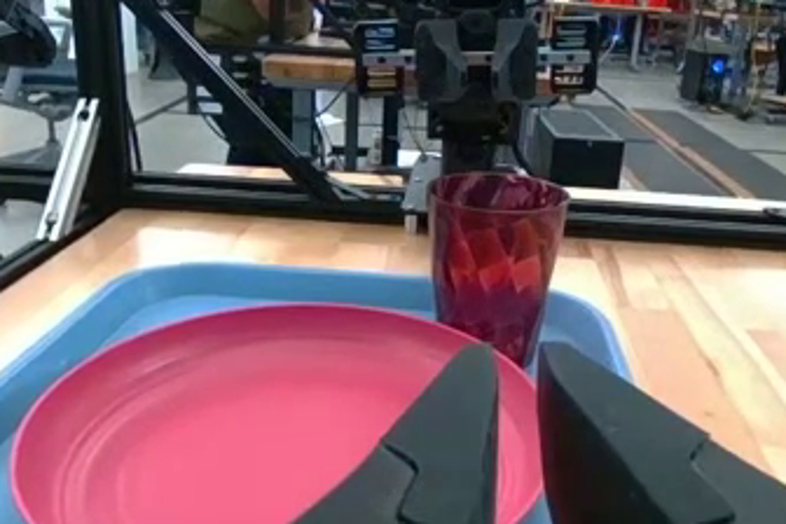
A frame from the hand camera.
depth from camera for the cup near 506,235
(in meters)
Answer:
0.438
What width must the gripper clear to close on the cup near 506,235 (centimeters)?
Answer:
7.2
